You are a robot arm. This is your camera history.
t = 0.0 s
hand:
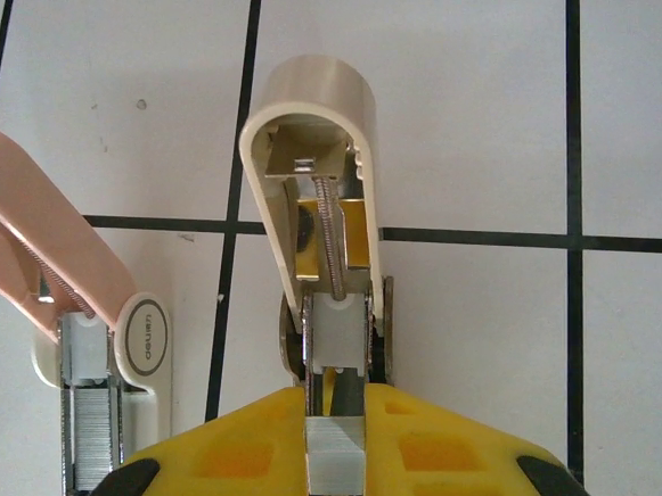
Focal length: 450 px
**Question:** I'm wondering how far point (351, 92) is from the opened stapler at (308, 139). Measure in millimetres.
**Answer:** As the crow flies, the opened stapler at (308, 139) to point (351, 92) is 10 mm.

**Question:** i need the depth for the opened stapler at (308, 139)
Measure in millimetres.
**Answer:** From the viewpoint of this photo, the opened stapler at (308, 139) is 73 mm away.

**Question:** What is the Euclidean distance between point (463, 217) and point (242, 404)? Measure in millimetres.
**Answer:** From point (463, 217) to point (242, 404) it is 84 mm.

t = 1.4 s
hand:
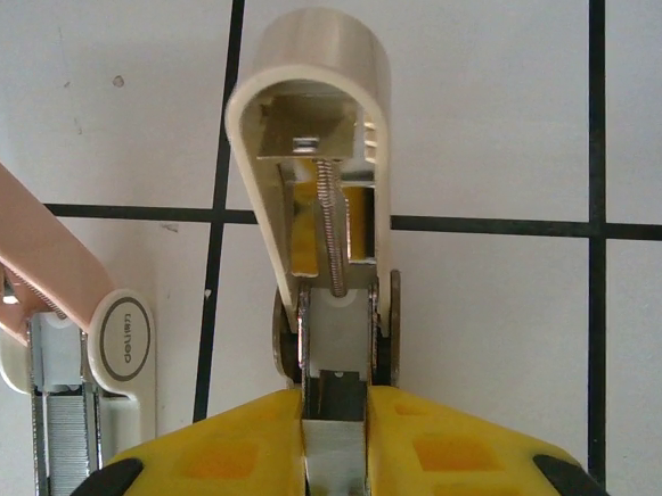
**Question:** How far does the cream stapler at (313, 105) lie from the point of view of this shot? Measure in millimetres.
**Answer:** As far as I can tell, the cream stapler at (313, 105) is 60 mm from the camera.

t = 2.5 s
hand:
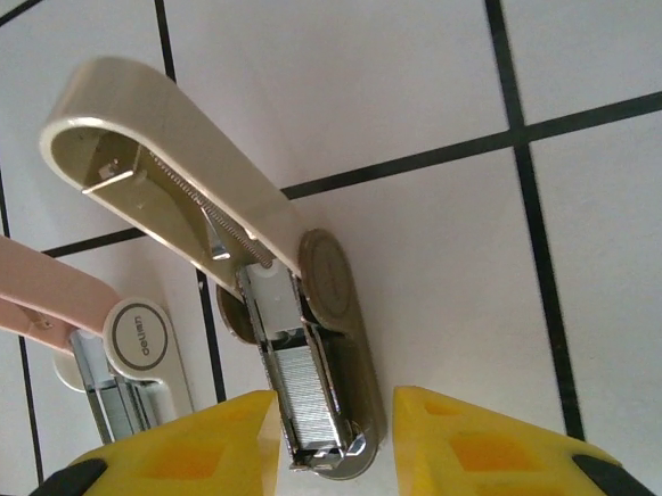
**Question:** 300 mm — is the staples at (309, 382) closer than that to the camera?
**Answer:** yes

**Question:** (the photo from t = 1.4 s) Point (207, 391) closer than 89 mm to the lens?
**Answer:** no

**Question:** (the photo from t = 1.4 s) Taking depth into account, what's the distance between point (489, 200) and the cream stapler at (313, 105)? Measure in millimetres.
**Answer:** The vector from point (489, 200) to the cream stapler at (313, 105) has a length of 72 mm.

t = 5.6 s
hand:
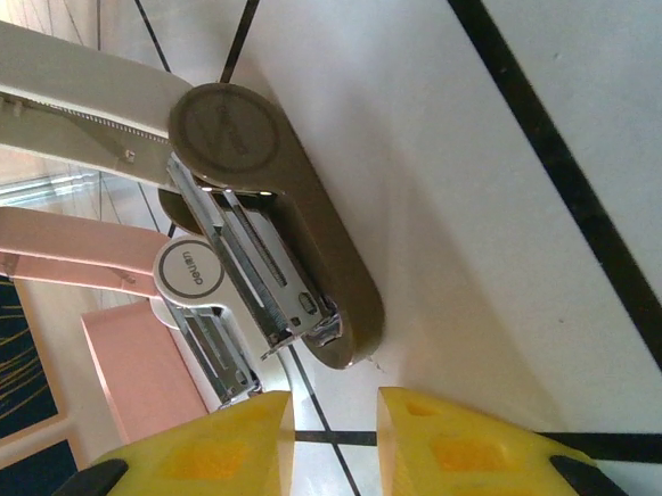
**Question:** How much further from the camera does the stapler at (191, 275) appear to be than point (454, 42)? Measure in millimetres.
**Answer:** The front-to-back separation from point (454, 42) back to the stapler at (191, 275) is 86 mm.

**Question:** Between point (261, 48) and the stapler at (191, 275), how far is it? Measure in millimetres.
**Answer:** The stapler at (191, 275) and point (261, 48) sit about 77 mm from each other.

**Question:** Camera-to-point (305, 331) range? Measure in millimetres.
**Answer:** The range from the camera to point (305, 331) is 91 mm.

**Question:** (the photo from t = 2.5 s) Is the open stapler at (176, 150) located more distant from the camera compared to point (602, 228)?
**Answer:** no

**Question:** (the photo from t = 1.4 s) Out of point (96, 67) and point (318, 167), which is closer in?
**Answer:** Of point (96, 67) and point (318, 167), the shallower in depth is point (318, 167).

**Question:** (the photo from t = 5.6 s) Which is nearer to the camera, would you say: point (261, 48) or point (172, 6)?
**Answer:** In the depth comparison of point (261, 48) and point (172, 6), the closer one is point (261, 48).

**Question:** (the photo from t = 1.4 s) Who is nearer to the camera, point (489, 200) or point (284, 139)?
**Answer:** Of point (489, 200) and point (284, 139), the shallower in depth is point (284, 139).

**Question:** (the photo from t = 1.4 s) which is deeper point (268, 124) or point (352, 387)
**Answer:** Given point (268, 124) and point (352, 387), the farther one from the lens is point (352, 387).

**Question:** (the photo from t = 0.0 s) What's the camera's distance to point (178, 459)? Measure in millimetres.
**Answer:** Along the camera's viewing axis, point (178, 459) is 64 mm out.

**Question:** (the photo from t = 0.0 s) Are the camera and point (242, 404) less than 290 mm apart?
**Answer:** yes

